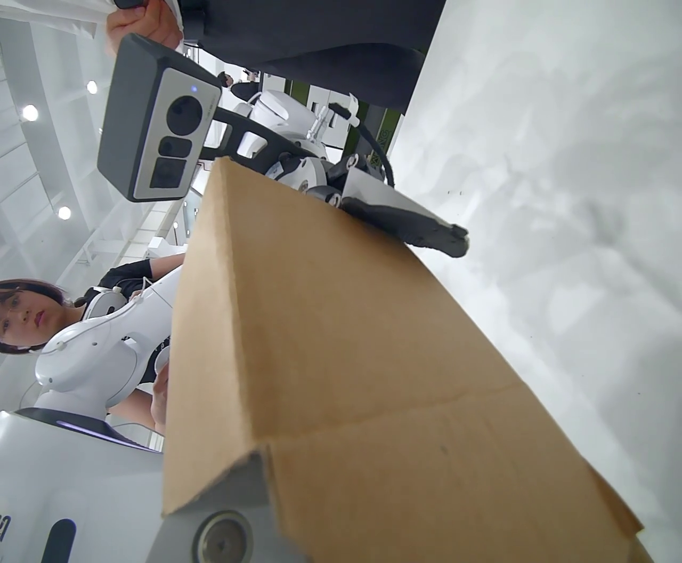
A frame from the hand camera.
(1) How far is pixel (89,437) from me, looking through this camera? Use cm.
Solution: 28.9 centimeters
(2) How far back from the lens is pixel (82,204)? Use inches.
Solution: 149.0 inches
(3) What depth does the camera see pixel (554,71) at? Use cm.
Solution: 21.1 centimeters
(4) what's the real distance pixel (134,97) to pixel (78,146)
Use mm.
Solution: 5358 millimeters
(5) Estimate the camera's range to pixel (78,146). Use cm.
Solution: 351.7 centimeters
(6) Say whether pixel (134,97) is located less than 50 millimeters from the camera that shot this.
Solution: No
